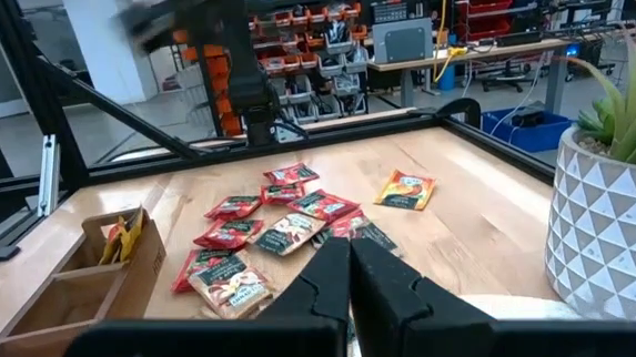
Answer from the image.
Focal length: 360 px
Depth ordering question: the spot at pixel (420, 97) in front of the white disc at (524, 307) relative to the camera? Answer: No
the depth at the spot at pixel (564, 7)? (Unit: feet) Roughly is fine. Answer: Around 11 ft
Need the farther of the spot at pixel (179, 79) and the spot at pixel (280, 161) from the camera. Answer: The spot at pixel (179, 79)
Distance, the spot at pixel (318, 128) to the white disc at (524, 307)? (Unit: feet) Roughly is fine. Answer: Around 2 ft
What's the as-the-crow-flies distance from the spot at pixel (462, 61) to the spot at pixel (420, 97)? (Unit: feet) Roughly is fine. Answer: Around 4 ft
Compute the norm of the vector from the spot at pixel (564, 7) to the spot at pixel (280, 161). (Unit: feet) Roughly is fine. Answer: Around 13 ft
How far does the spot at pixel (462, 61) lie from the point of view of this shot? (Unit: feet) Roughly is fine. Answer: Around 7 ft
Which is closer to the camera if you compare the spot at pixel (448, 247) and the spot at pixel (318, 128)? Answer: The spot at pixel (448, 247)
